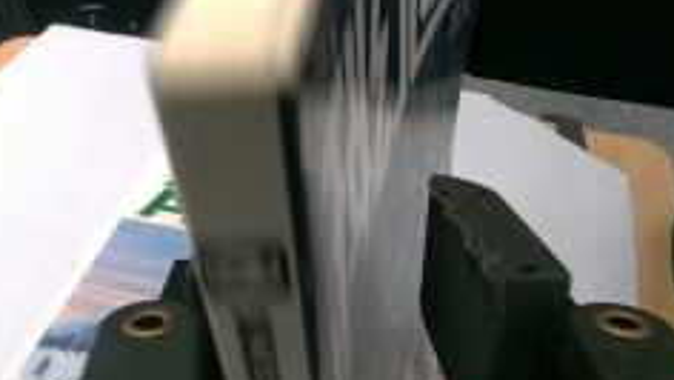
(1) Depth reading at pixel (x=87, y=258) in cm?
Solution: approx. 34.5 cm
(2) How far does the camera sit from pixel (x=578, y=198) in cm?
Solution: approx. 42.0 cm
(3) depth of pixel (x=461, y=270)
Report lengths in cm.
Solution: approx. 9.1 cm
